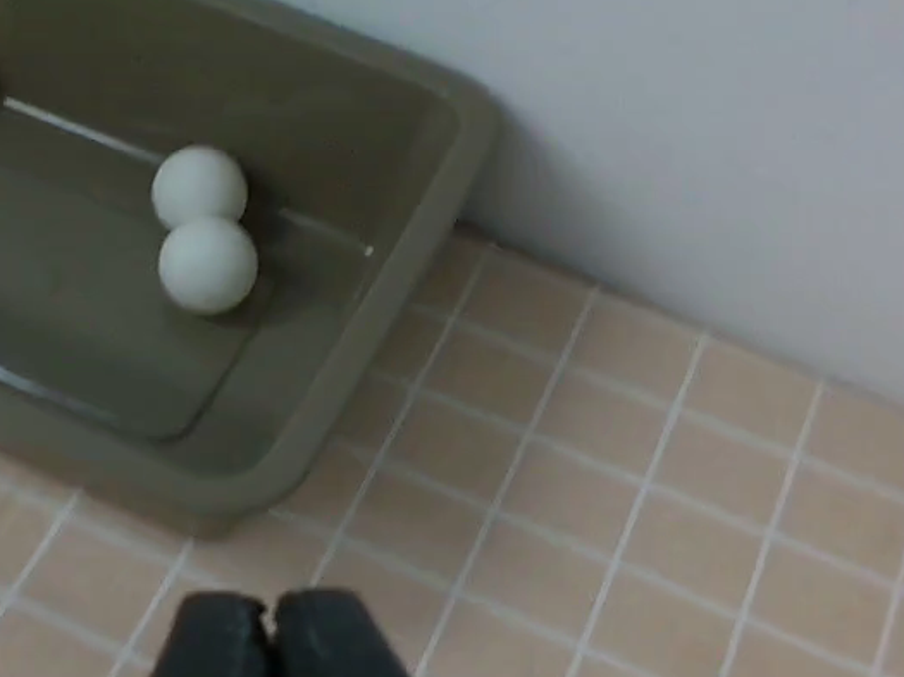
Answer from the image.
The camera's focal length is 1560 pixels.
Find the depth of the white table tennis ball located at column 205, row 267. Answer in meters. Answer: ~0.617 m
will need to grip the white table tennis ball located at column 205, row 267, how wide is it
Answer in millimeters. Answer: ~39 mm
